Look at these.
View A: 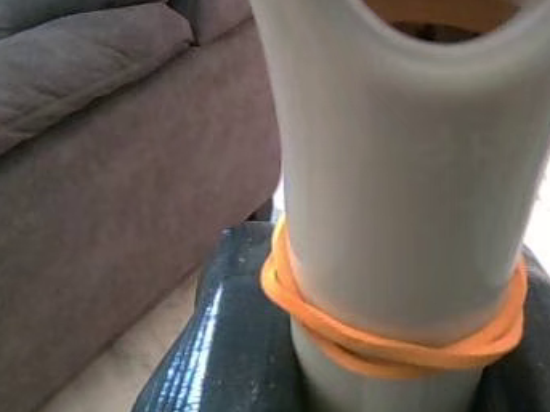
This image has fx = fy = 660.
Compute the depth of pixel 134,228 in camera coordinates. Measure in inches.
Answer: 36 inches
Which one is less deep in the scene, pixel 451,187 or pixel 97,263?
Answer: pixel 451,187
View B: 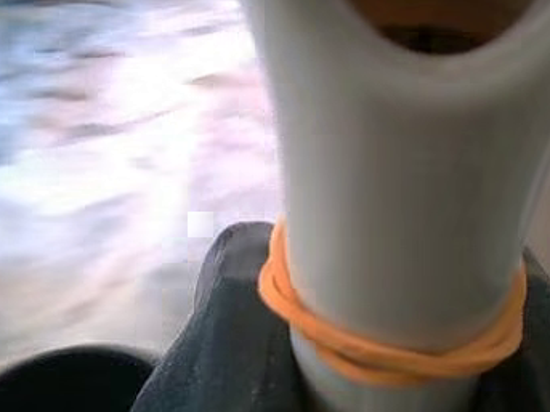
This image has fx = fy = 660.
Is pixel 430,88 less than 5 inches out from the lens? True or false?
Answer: true
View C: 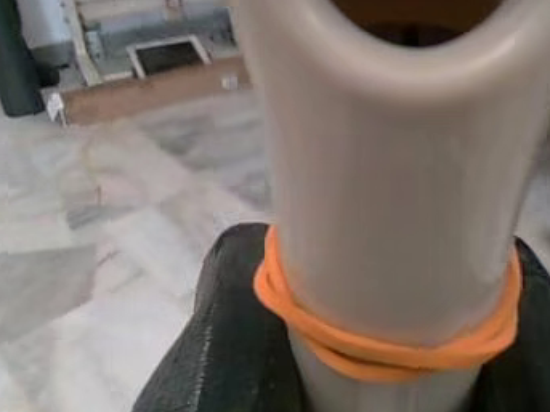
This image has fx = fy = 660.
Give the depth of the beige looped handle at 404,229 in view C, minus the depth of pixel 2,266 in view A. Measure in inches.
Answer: -28 inches
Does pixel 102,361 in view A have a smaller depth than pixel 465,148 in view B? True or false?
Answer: false
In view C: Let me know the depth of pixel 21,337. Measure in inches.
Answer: 48 inches
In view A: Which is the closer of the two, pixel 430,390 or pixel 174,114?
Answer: pixel 430,390
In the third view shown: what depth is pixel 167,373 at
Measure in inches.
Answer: 3 inches
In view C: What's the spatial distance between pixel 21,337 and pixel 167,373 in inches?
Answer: 49 inches
